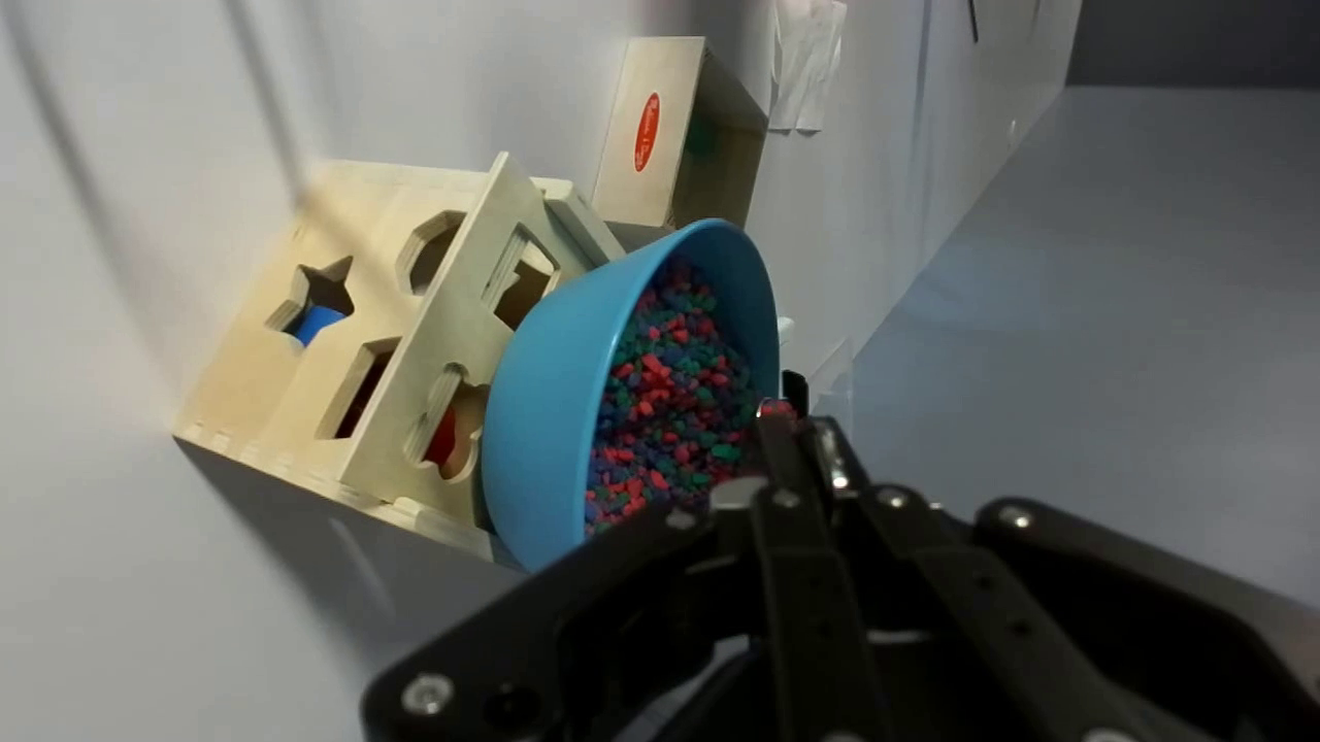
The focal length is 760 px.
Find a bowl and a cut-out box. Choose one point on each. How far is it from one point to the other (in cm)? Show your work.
Bowl: at (548, 384), depth ≈ 23.7 cm
Cut-out box: at (400, 357), depth ≈ 24.3 cm
Gap in the image plane ≈ 4.9 cm
Depth gap = 24.3 − 23.7 = 0.6 cm
Total distance = √(gap in the image plane² + depth gap²) = √(4.9² + 0.6²) = 4.9 cm
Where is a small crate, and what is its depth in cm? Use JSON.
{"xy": [662, 99], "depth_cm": 51.3}
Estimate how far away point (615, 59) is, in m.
0.520
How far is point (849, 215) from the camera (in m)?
1.049
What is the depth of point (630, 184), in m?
0.517
